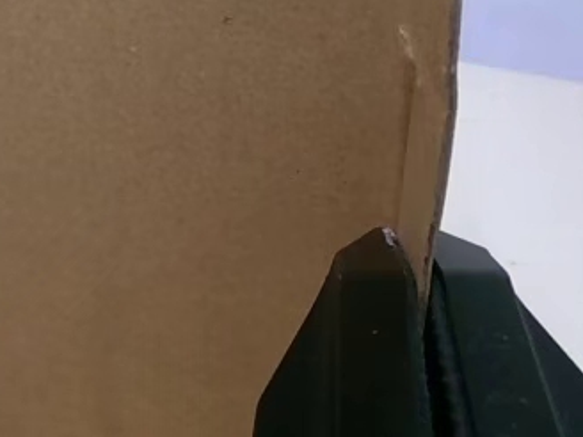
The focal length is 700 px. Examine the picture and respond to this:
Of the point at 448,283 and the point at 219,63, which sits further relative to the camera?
the point at 219,63

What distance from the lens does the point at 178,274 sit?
0.138 m

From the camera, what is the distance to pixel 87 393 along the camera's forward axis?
0.173 meters

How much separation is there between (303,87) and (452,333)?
4.9cm

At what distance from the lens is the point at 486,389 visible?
6.3 centimetres

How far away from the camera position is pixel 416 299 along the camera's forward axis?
74 millimetres

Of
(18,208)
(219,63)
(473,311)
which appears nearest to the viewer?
(473,311)

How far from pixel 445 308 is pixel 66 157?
0.086 m

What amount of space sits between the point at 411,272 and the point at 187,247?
6.4cm

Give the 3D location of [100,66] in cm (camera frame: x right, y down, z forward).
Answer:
(-3.2, -2.5, 11.8)

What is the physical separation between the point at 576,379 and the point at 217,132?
0.230 feet

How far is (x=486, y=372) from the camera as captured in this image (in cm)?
6.5

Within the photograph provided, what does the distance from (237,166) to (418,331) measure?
55mm

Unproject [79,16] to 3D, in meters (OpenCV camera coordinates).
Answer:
(-0.034, -0.033, 0.115)

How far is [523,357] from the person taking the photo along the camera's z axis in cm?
6.6

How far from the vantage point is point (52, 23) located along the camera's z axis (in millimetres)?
118

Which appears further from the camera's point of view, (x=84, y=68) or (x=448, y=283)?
(x=84, y=68)

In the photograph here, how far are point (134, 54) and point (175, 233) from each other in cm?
3.5

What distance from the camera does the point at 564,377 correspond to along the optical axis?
6.6 centimetres

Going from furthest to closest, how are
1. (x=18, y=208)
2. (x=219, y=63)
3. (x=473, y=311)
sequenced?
(x=18, y=208) > (x=219, y=63) > (x=473, y=311)

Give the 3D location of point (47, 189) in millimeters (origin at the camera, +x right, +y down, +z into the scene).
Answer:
(-47, -6, 140)

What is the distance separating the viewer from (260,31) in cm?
10.3
